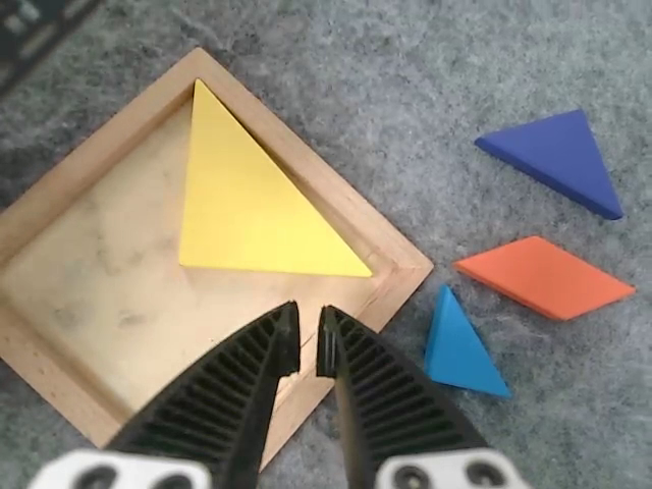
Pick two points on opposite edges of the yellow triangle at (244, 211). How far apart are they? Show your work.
Physical span: about 4.8 cm
Endpoints: (184, 265), (286, 175)
Apparent span = sqrt((286 - 184)^2 + (265 - 175)^2) = 136 px
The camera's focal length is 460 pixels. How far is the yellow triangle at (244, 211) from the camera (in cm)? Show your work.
Depth = focal length * physical span / apparent span = 460 * 4.8 / 136 = 16.2 cm
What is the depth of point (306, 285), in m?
0.170
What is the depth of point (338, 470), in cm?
16.3
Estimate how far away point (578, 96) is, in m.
0.203
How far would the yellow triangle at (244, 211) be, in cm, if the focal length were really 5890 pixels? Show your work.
Depth = focal length * physical span / apparent span = 5890 * 4.8 / 136 = 207.9 cm
